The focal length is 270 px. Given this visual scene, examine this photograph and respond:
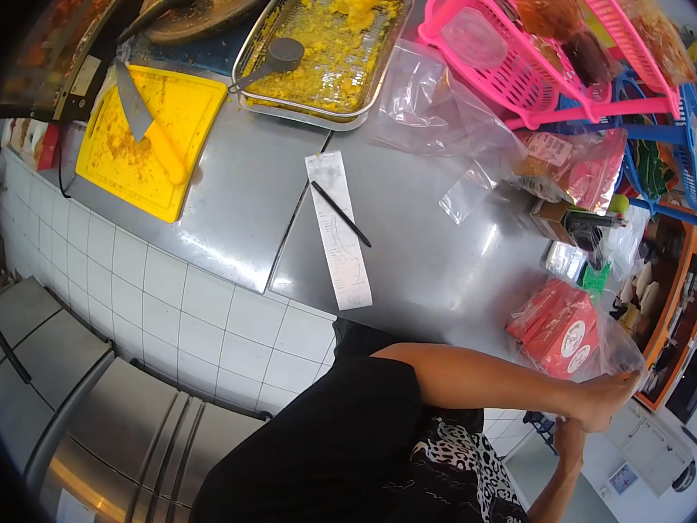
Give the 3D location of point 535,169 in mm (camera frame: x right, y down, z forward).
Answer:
(292, -148, 330)

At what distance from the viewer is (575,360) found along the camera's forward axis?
16.82 inches

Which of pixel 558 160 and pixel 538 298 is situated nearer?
pixel 558 160

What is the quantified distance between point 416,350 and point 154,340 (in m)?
1.911

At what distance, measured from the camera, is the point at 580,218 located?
324 mm

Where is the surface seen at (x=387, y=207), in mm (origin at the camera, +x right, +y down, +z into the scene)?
(62, -86, 417)

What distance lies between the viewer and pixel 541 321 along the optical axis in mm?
436

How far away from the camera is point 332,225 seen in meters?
0.415

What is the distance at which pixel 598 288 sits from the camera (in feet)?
1.648

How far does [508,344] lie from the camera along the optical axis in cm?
53.1

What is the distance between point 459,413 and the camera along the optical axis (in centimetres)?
31.5

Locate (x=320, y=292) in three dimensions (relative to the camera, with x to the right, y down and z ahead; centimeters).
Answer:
(-4.7, 5.1, 43.8)

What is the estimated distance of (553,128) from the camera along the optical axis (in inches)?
13.59

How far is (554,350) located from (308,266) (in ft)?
1.622

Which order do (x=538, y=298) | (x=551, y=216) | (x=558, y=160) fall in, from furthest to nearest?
(x=538, y=298), (x=551, y=216), (x=558, y=160)

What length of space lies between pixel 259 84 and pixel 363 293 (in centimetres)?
36.8

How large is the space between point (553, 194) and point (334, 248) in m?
0.356

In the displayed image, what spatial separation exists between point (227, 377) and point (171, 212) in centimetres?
156.1

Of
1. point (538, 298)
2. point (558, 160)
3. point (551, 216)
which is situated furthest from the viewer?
point (538, 298)

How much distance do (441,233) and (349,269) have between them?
0.567ft

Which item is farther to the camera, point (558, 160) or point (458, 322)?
point (458, 322)

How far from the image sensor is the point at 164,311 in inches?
53.95
